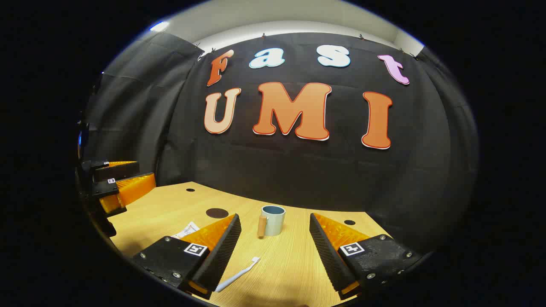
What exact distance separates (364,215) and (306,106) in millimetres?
658

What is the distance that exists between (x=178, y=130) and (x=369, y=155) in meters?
1.19

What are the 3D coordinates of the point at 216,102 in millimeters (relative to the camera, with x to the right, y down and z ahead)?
(-374, -406, 772)

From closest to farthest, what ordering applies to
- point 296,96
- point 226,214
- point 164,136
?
point 226,214 < point 296,96 < point 164,136

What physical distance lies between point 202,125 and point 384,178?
3.734 feet

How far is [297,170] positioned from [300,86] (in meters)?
0.47

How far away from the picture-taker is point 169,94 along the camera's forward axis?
0.70 m

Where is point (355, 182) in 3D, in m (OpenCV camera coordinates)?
(0.385, 0.134, 0.551)

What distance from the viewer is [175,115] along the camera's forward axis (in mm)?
779

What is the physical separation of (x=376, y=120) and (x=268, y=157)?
567 mm

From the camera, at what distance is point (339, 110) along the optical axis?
21.01 inches

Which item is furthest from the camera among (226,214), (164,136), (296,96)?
(164,136)

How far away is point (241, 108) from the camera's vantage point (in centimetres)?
70.5

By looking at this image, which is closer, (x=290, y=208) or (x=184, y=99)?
(x=290, y=208)

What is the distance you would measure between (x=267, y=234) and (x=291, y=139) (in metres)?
0.47

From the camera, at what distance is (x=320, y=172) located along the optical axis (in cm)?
60.2

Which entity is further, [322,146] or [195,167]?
[195,167]

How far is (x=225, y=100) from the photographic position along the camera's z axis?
74.5 cm

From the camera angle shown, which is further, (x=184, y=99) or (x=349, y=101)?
(x=184, y=99)

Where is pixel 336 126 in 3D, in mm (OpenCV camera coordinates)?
(281, -156, 550)

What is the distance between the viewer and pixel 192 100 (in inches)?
33.36

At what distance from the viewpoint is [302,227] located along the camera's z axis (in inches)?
17.27

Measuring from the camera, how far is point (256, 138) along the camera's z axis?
2.259 ft
